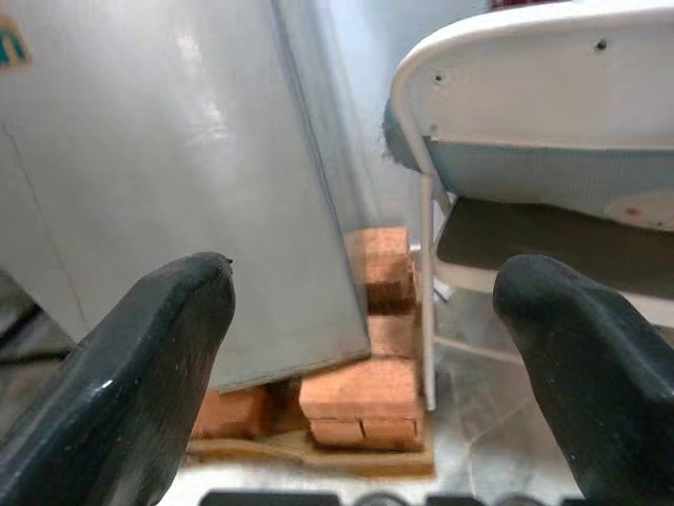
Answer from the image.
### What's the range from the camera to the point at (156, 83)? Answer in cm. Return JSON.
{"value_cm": 43.9}

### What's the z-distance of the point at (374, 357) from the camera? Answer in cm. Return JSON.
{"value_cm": 80.2}

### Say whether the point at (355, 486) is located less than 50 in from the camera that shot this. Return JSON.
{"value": true}

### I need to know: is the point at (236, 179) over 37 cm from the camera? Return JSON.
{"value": true}

